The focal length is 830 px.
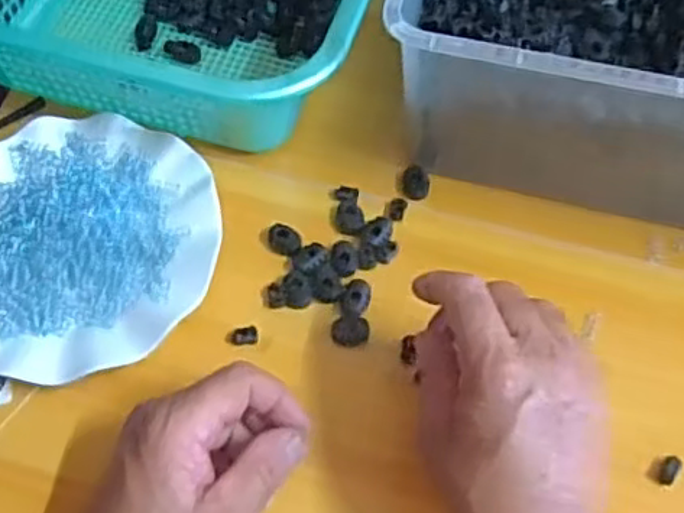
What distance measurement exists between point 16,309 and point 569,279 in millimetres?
334

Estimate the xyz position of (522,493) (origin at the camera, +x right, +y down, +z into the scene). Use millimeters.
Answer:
(72, 95, 364)

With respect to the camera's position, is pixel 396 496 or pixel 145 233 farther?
pixel 145 233

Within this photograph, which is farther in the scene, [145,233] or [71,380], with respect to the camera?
[145,233]

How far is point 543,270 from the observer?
0.531 m

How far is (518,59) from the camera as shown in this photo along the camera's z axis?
0.422m

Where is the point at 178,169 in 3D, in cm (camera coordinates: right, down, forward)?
(-10.6, -5.6, 52.0)

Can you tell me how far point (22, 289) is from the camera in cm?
48.0

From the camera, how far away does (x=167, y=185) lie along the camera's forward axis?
1.697ft

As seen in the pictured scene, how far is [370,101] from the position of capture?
1.909ft

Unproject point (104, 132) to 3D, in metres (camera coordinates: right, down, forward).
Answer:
(-0.160, -0.083, 0.535)

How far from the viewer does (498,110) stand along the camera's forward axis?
1.573 ft

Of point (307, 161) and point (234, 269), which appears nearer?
point (234, 269)

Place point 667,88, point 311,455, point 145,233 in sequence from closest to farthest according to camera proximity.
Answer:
1. point 667,88
2. point 311,455
3. point 145,233

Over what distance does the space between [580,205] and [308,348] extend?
0.661 feet

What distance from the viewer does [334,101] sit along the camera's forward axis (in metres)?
0.583

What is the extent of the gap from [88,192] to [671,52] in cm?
36.9

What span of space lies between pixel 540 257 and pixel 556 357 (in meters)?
0.157

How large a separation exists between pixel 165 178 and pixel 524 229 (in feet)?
0.756

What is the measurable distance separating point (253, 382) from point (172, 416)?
0.145ft

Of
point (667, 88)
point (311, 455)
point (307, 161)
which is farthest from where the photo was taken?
point (307, 161)

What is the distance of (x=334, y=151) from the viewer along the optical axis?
0.591 meters

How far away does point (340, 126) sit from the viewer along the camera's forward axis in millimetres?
588
